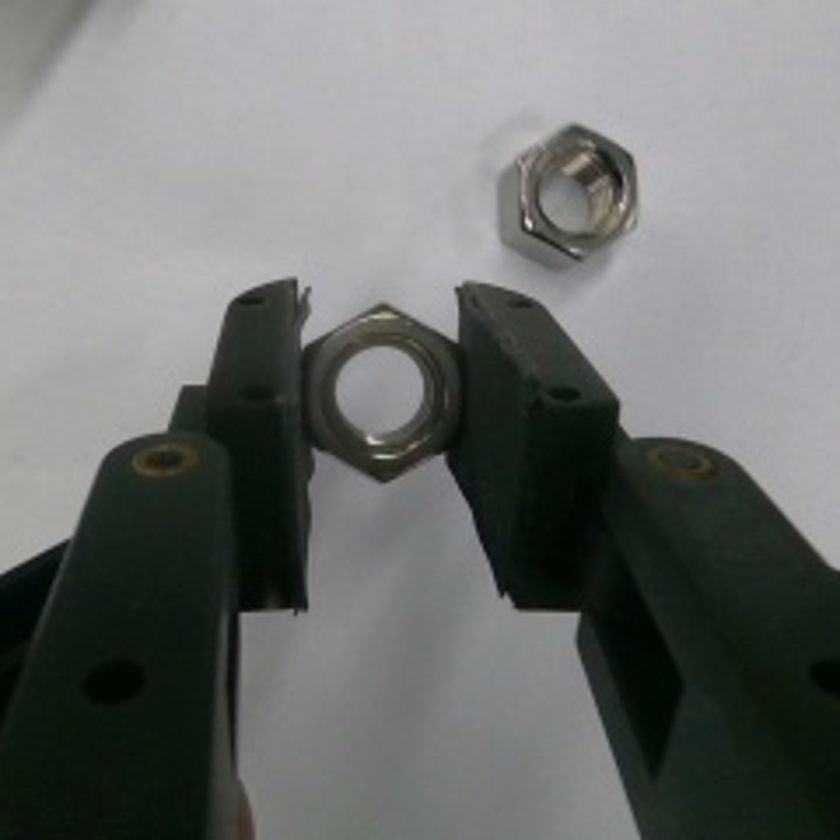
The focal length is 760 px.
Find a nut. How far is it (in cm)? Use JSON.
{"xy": [575, 155], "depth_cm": 12.9}
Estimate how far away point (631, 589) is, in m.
0.08
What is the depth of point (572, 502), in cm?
8.7
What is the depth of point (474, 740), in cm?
14.2
